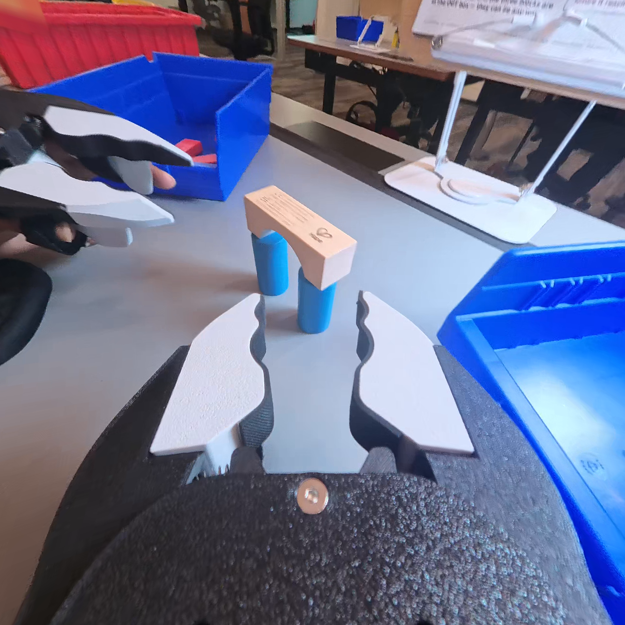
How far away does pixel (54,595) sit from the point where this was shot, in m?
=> 0.04 m
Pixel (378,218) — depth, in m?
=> 0.36 m
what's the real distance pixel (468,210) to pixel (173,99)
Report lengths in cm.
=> 56 cm
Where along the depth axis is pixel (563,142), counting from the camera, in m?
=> 0.31 m
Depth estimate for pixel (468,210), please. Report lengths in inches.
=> 15 in
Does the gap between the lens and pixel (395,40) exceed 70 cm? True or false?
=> True
